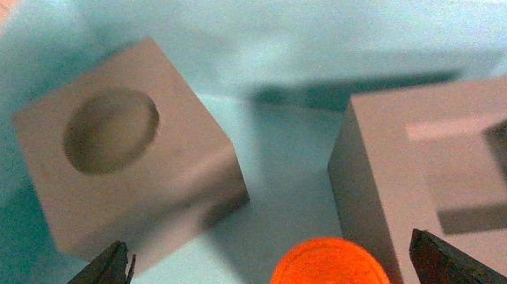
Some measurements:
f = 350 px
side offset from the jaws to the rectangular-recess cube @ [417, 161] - right 7.3 cm
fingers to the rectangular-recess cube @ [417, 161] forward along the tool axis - 5.3 cm
